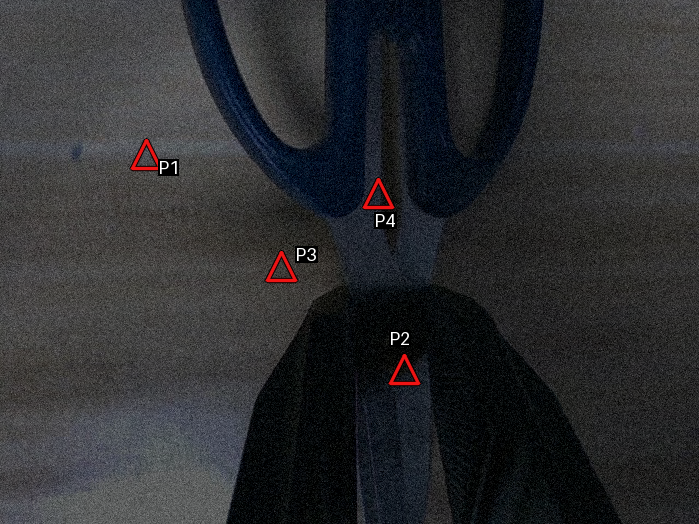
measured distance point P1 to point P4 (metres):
0.06
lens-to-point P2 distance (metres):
0.09
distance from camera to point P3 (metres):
0.11
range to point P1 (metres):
0.11
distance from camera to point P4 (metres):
0.09
